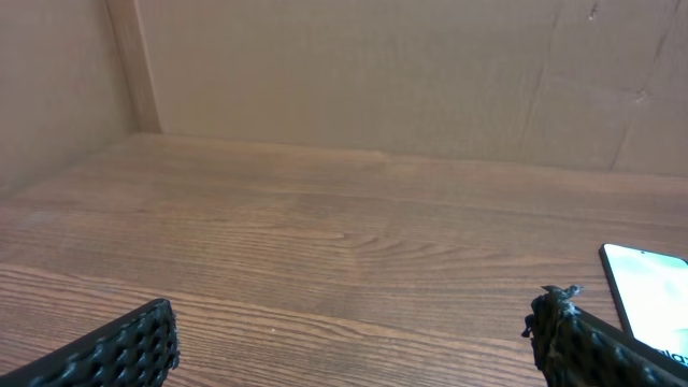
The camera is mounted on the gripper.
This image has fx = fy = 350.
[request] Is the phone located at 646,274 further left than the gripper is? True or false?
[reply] false
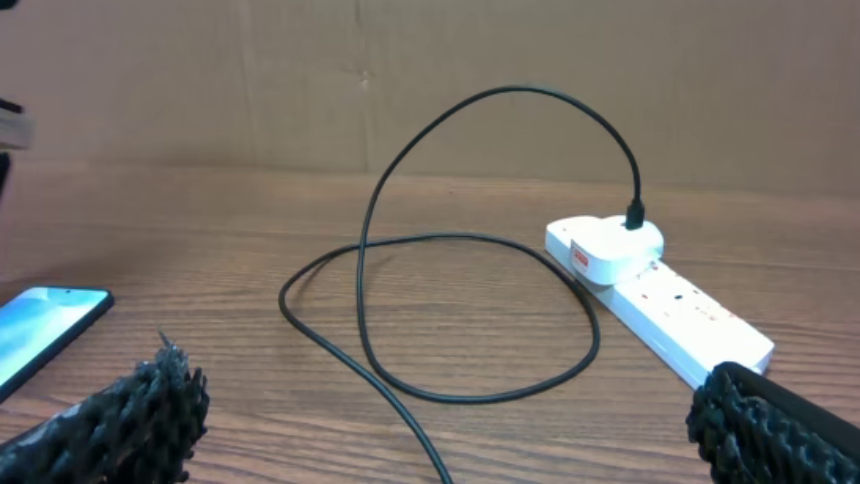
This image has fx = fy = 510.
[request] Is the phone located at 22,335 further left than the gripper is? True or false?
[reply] true
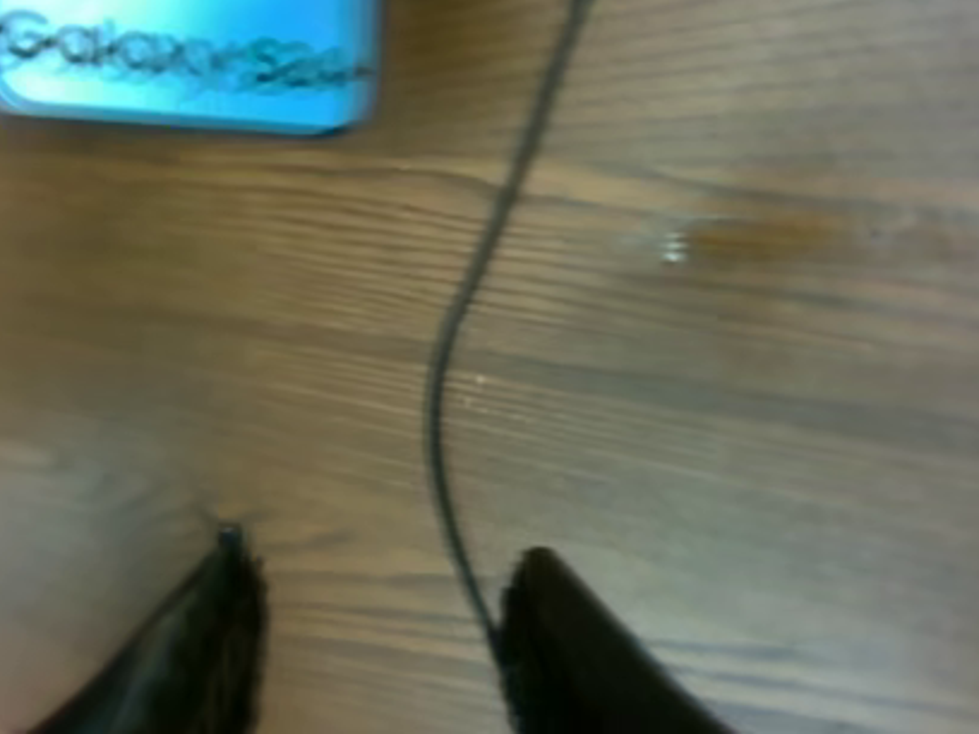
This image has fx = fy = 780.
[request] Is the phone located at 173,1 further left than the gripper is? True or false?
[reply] true
